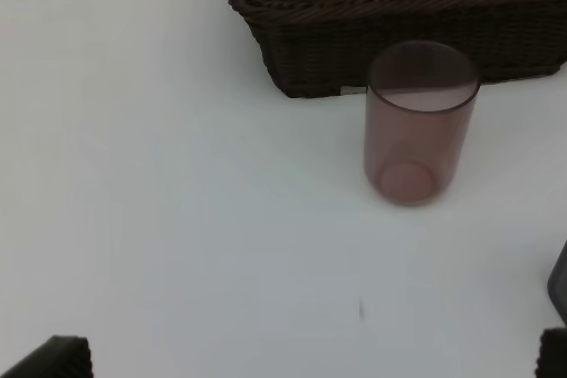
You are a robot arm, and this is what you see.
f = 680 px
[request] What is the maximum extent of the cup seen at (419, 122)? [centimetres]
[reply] about 11.5 centimetres
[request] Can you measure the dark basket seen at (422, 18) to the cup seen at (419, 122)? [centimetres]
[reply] about 12.4 centimetres
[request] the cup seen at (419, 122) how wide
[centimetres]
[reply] about 6.4 centimetres
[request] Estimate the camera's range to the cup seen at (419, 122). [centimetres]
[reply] about 39.8 centimetres
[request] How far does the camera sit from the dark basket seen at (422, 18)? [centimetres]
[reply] about 48.8 centimetres
